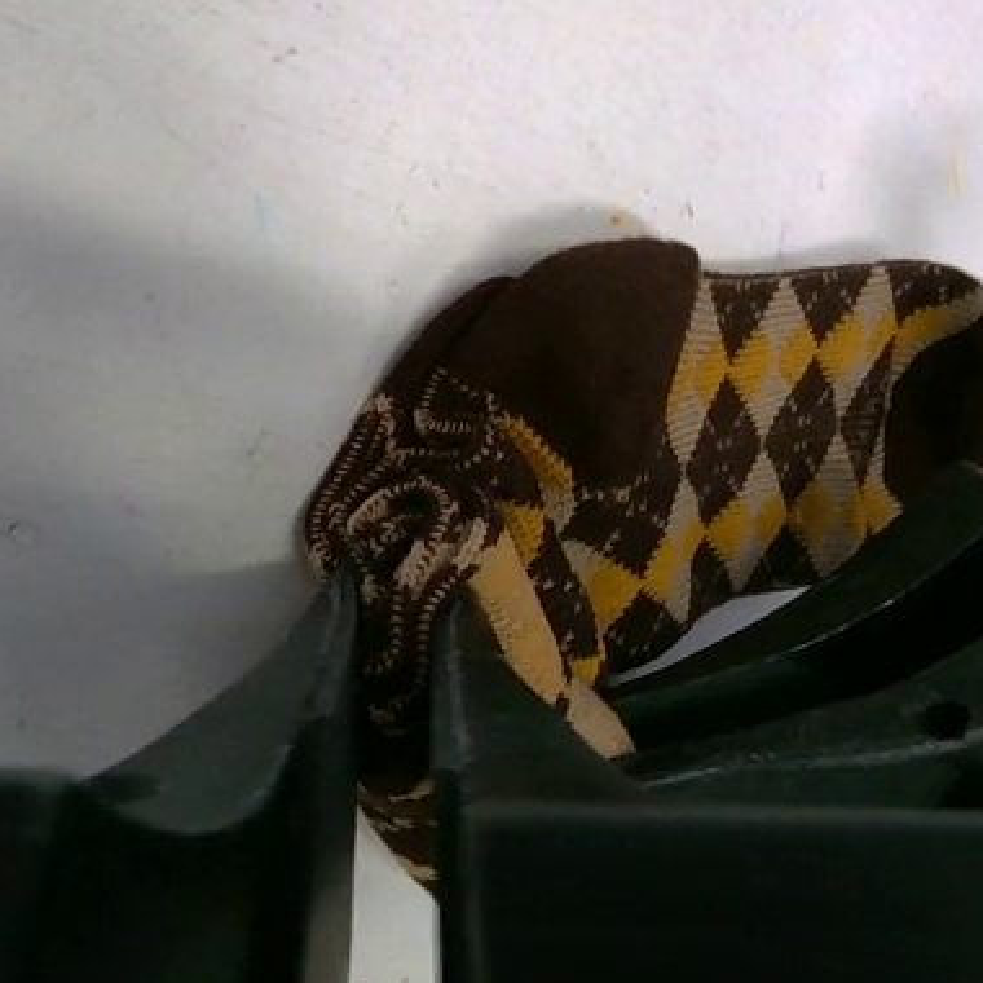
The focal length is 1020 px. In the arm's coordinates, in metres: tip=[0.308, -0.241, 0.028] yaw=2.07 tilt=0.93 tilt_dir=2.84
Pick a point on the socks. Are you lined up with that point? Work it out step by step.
Socks: at (658, 451)
Going straight down, the gripper lands at: (327, 567)
Error right in the picture ≈ 0.068 m
Error up in the picture ≈ 0.011 m
Picture right, in the arm's axes = (cos(yaw), sin(yaw)) = (cos(2.07), sin(2.07)) = (-0.479, 0.878)
Picture up, in the arm's axes = (-sin(yaw), cos(yaw)) = (-0.878, -0.479)
Move = error right × picture right + error up × picture up = 0.068 × (-0.479, 0.878) + 0.011 × (-0.878, -0.479) = (-0.042, 0.054) m
Goal = tip + move = (0.308, -0.241) + (-0.042, 0.054) = (0.266, -0.187) m
Length of the move = √((-0.042)² + 0.054²) = 0.068 m
Lined up (within 0.02 m)? 0.068 ≥ 0.02, so no
